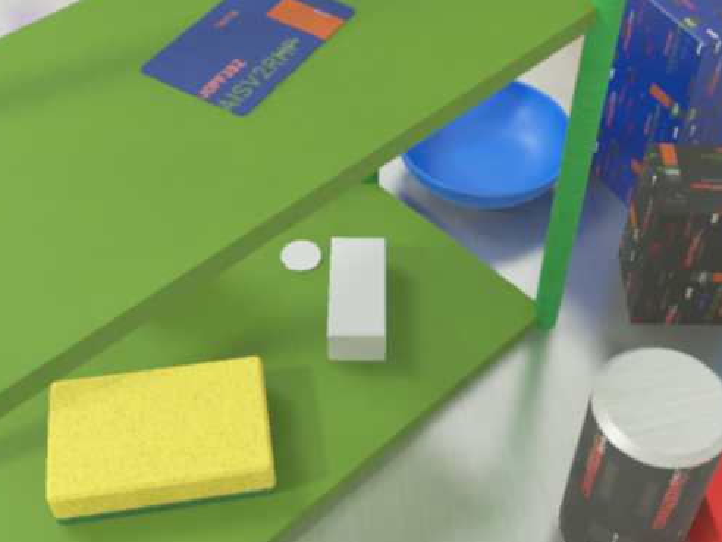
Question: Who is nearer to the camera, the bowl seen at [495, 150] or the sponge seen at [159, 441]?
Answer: The sponge.

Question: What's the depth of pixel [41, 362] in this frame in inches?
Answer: 14.5 inches.

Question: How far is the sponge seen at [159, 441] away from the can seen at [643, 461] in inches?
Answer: 9.8 inches.

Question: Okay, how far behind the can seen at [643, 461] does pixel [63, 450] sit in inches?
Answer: 3.8 inches.

